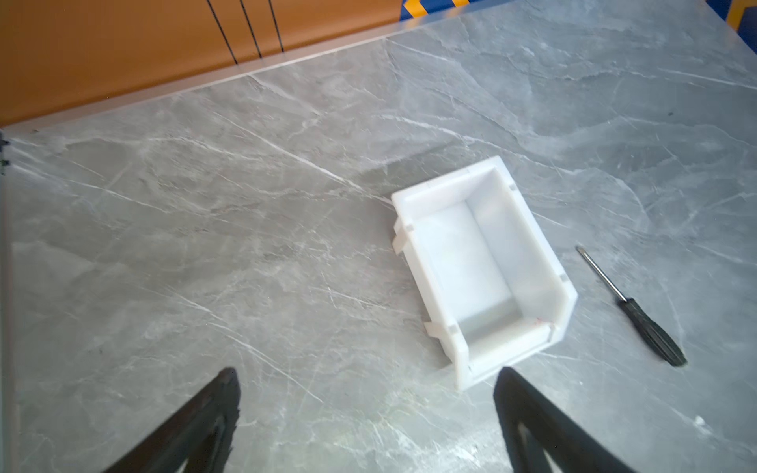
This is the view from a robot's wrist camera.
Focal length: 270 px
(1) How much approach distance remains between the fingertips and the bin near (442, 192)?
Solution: 20.1 cm
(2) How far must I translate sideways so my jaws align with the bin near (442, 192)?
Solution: 7.2 cm right
